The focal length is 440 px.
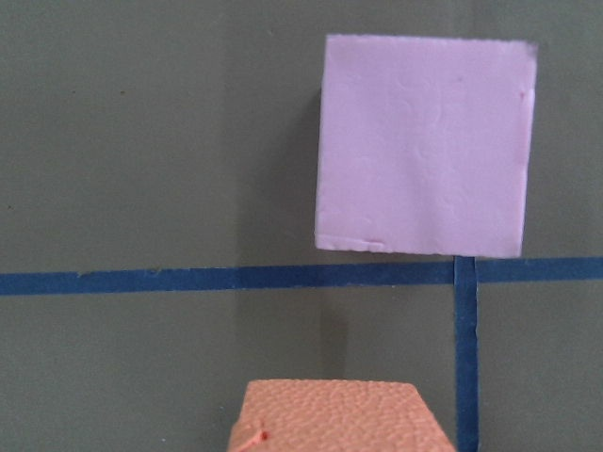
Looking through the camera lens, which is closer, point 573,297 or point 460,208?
point 460,208

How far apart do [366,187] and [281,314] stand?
8.3 centimetres

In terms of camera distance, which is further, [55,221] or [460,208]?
[55,221]

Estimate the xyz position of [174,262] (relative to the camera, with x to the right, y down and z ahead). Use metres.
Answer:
(-0.055, 0.015, 0.190)

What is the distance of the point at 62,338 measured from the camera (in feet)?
0.631

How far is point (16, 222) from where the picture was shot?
0.622ft

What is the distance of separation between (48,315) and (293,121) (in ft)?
0.448

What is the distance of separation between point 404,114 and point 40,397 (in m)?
0.193

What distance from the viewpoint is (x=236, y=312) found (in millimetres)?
191

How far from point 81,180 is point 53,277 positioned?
4.4cm

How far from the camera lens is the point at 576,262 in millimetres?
188

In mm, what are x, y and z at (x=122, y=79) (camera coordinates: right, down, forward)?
(-76, -63, 186)

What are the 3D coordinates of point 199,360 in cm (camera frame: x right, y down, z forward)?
(-4.5, 5.8, 19.2)

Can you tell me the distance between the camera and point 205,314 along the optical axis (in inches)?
7.52

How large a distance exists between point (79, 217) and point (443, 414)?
0.591 ft

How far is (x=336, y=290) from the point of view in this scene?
0.190 m

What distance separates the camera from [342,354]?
0.191 m

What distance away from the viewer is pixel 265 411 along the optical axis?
4.53 inches

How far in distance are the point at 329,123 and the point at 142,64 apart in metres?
0.102

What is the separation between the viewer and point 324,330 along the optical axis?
0.625 feet
